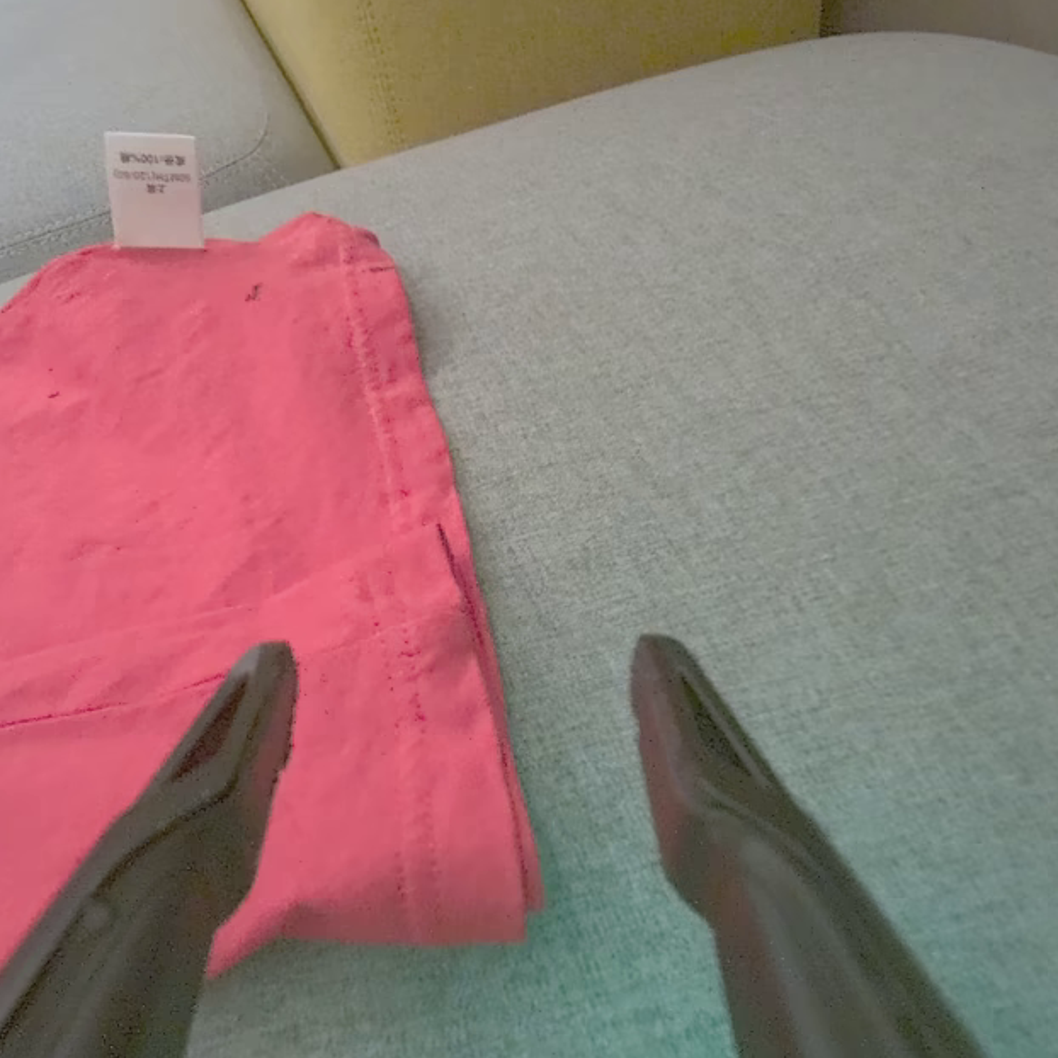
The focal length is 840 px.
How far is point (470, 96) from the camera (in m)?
0.49
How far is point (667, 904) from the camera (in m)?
0.14
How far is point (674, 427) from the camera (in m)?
0.20
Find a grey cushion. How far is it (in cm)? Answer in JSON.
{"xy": [75, 34], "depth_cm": 75.1}
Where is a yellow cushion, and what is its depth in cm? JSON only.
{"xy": [444, 22], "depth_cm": 45.8}
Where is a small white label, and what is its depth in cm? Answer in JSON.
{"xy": [150, 159], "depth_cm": 24.2}
